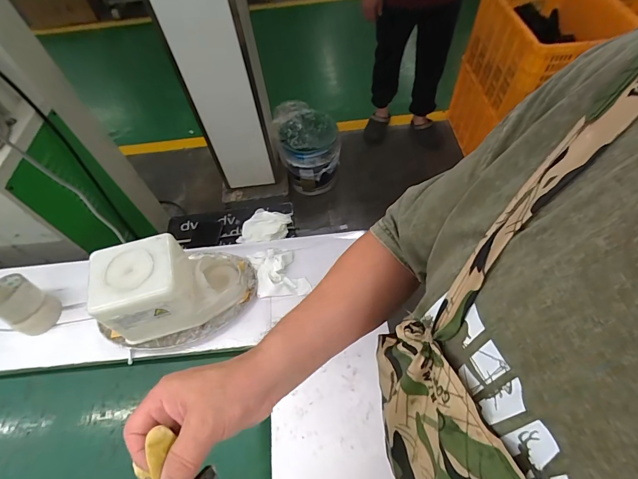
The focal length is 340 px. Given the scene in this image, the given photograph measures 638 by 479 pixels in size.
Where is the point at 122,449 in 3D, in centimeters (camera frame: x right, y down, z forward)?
(-39.3, 42.0, 68.8)

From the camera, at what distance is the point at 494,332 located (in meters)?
0.223

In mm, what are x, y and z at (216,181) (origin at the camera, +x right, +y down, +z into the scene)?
(-533, -303, 1788)

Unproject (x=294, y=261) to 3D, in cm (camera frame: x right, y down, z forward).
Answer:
(-5.6, 5.1, 78.6)

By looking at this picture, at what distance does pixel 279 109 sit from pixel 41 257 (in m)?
1.103

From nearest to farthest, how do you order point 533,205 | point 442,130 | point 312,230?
1. point 533,205
2. point 312,230
3. point 442,130

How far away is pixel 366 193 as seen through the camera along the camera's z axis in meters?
1.832

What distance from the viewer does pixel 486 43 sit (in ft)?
5.084

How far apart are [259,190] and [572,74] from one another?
1.578 metres

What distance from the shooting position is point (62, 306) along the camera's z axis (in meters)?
0.768

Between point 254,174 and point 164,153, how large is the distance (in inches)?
26.24

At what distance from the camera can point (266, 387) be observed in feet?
0.964

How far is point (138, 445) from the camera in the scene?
27.1 cm

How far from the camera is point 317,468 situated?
1.900 feet

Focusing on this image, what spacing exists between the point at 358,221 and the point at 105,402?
51.21 inches

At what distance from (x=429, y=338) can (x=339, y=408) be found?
41.7cm

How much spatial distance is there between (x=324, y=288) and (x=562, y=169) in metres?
0.234

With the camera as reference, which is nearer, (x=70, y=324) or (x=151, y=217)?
(x=70, y=324)

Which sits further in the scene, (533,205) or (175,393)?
(175,393)

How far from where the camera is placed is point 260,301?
743 mm

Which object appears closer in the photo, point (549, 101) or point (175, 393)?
point (549, 101)

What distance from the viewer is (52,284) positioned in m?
0.797

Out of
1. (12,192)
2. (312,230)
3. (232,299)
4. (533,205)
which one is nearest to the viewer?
(533,205)
